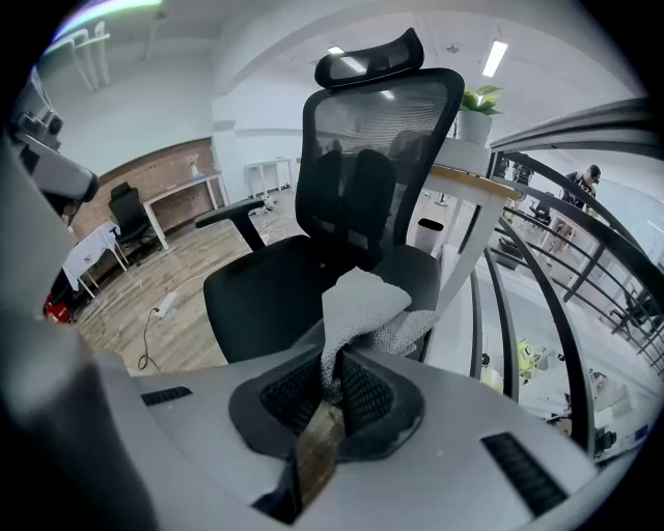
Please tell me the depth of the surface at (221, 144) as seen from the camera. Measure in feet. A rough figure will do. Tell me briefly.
Around 7 feet.
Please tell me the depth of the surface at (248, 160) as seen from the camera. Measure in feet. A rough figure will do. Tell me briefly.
Around 8 feet.
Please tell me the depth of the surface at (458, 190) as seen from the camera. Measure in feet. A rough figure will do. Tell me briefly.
Around 1 foot.
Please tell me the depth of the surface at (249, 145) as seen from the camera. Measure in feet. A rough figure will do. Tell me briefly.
Around 8 feet.
